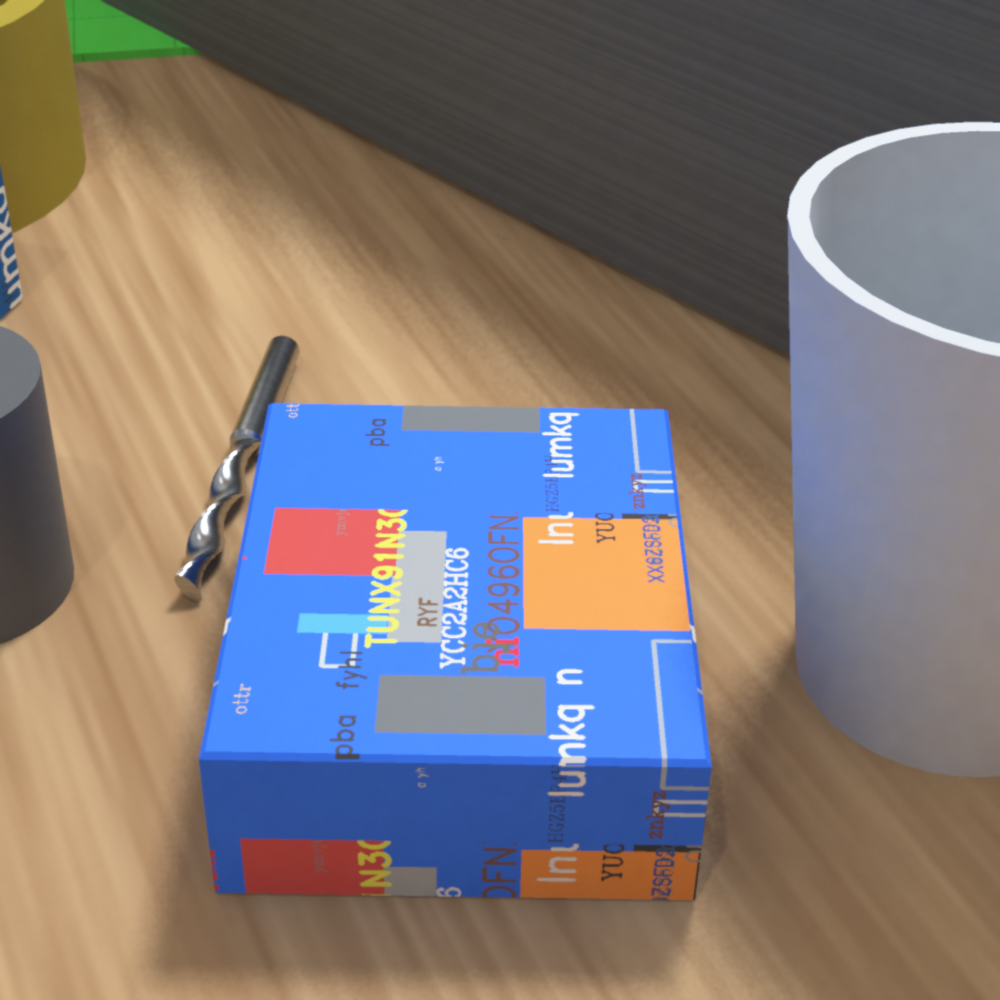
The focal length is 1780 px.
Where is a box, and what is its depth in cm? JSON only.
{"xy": [459, 660], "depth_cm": 25.6}
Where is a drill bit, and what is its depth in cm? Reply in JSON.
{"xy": [234, 465], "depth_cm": 33.3}
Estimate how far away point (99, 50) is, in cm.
49.2
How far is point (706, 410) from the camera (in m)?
0.359
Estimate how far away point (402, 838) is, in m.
0.250
